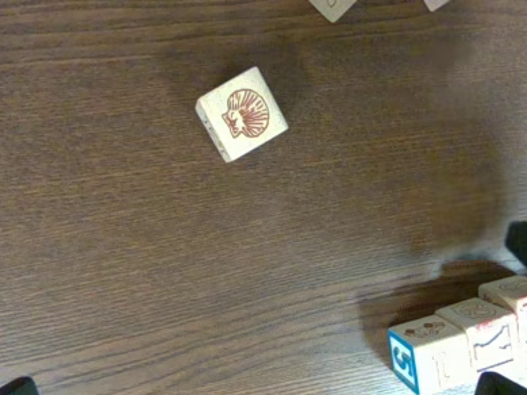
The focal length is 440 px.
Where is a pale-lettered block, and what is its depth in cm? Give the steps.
Location: (239, 114)
Endpoints: (209, 133), (272, 97)
Size in the image = sqrt((272 - 209)^2 + (133 - 97)^2) = 73 px
Real size ≈ 3.2 cm
Depth = focal length * real size / size in the image = 440 * 3.2 / 73 = 19.3 cm
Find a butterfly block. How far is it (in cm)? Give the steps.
Location: (485, 322)
Endpoints: (466, 301), (508, 360)
Size in the image = sqrt((508 - 466)^2 + (360 - 301)^2) = 72 px
Real size ≈ 3.8 cm
Depth = focal length * real size / size in the image = 440 * 3.8 / 72 = 23.2 cm
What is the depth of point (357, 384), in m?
0.254
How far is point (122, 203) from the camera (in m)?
0.217
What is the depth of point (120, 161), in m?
0.214
